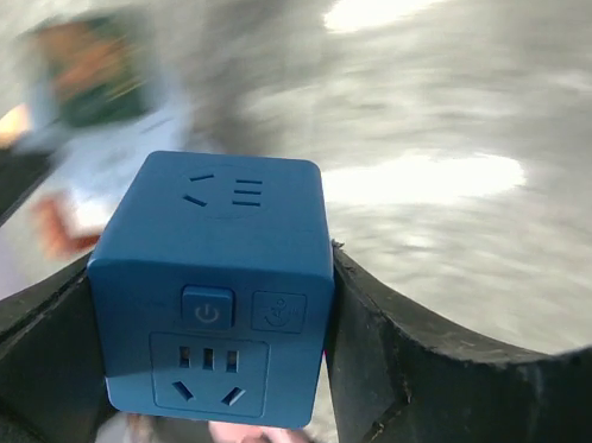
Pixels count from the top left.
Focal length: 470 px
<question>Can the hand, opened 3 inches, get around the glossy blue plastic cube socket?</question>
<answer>Yes.</answer>
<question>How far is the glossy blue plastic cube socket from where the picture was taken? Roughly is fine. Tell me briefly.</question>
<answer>The range from the camera to the glossy blue plastic cube socket is 4 inches.</answer>
